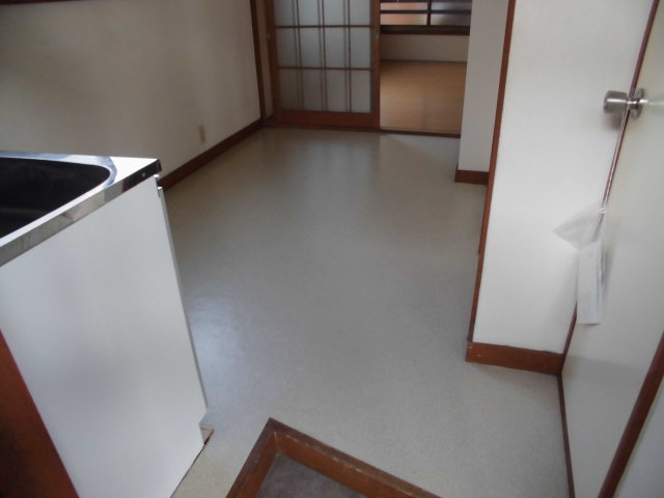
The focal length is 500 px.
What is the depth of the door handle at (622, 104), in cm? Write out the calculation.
Opposite edges: (602, 104), (647, 102)
Physical size ~ 9.3 cm
Size in pixels = sqrt((647 - 602)**2 + (104 - 102)**2) = 45 px
Depth = focal length * physical size / size in pixels = 500 * 9.3 / 45 = 103.3 cm
